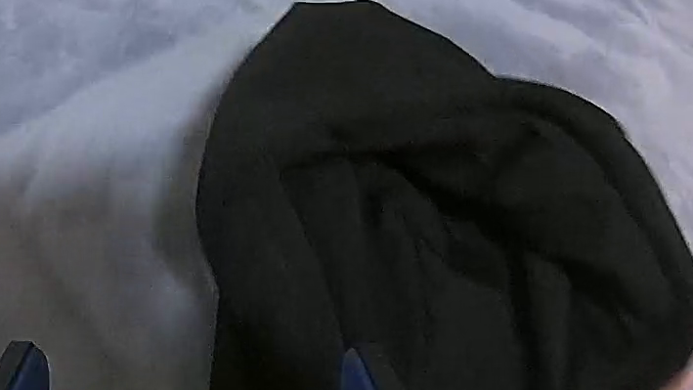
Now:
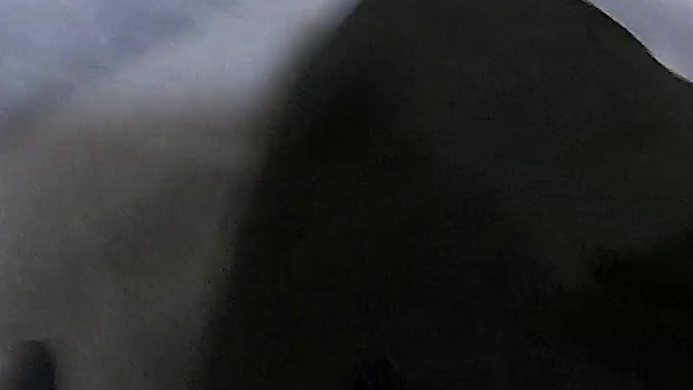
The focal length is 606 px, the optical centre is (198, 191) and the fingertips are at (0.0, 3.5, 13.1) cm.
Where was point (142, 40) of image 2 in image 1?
[147, 49]
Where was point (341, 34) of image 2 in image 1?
[260, 49]
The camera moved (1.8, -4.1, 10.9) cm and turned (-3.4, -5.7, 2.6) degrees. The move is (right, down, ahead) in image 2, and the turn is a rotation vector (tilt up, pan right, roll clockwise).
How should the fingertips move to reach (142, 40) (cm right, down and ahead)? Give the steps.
Same point in image 1: (147, 49)
Lens distortion: small
With the camera's turn undone = (147, 49) rotated by (3.4, 5.7, -2.6) degrees = (200, 12)
Shift in x = 200 − 142 = 58 px
Pixels from centre = 200 − 198 = 2 px
Depth = (focal length × move right − pixels from centre × move ahead) / shift = (606 × 1.8 − 2 × 10.9) / 58 = (1090.8 − 21.8) / 58 = 1069 / 58 = 18.4 cm
Right of the camera ≈ -1.8 cm
Down from the camera ≈ -4.7 cm
Offset = (right, down, depth) − fingertips = (-1.8, -4.7, 18.4) − (0.0, 3.5, 13.1) = (-1.8, -8.2, 5.3) cm
Between the fingers? no
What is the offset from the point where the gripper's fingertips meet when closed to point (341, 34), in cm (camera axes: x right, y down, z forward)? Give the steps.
Same point in image 1: (260, 49)
Lens distortion: too large to triangulate
Depth ≈ 19.5 cm
Right of the camera ≈ 4.8 cm
Down from the camera ≈ -5.3 cm
Offset = (right, down, depth) − fingertips = (4.8, -5.3, 19.5) − (0.0, 3.5, 13.1) = (4.8, -8.8, 6.4) cm
Between the fingers? no
